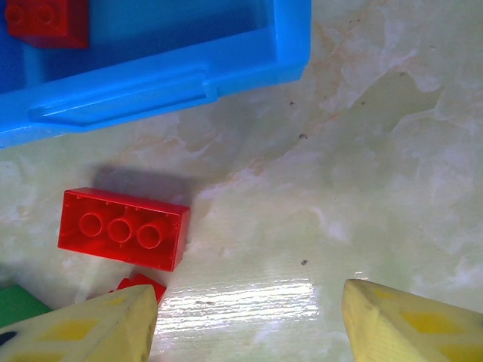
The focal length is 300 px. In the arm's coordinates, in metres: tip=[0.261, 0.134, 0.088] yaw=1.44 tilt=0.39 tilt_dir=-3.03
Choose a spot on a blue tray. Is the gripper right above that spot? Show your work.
Blue tray: pixel (160, 56)
Going straight down, the gripper lands at: (261, 236)
Error right in the picture ≈ -0.033 m
Error up in the picture ≈ 0.082 m
Picture right, in the arm's axes = (cos(yaw), sin(yaw)) = (cos(1.44), sin(1.44)) = (0.130, 0.991)
Picture up, in the arm's axes = (-sin(yaw), cos(yaw)) = (-0.991, 0.130)
Move = error right × picture right + error up × picture up = -0.033 × (0.130, 0.991) + 0.082 × (-0.991, 0.130) = (-0.086, -0.022) m
Goal = tip + move = (0.261, 0.134) + (-0.086, -0.022) = (0.175, 0.112) m
Distance to move = √((-0.086)² + (-0.022)²) = 0.089 m
Lined up (within 0.02 m)? 0.089 ≥ 0.02, so no
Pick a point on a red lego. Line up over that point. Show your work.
Red lego: pixel (139, 231)
Going straight down, the gripper lands at: (261, 236)
Error right in the picture ≈ -0.062 m
Error up in the picture ≈ 0.008 m
Picture right, in the arm's axes = (cos(yaw), sin(yaw)) = (cos(1.44), sin(1.44)) = (0.130, 0.991)
Picture up, in the arm's axes = (-sin(yaw), cos(yaw)) = (-0.991, 0.130)
Move = error right × picture right + error up × picture up = -0.062 × (0.130, 0.991) + 0.008 × (-0.991, 0.130) = (-0.016, -0.060) m
Goal = tip + move = (0.261, 0.134) + (-0.016, -0.060) = (0.245, 0.074) m
Distance to move = √((-0.016)² + (-0.060)²) = 0.062 m
Already lined up (within 0.02 m)? 0.062 ≥ 0.02, so no
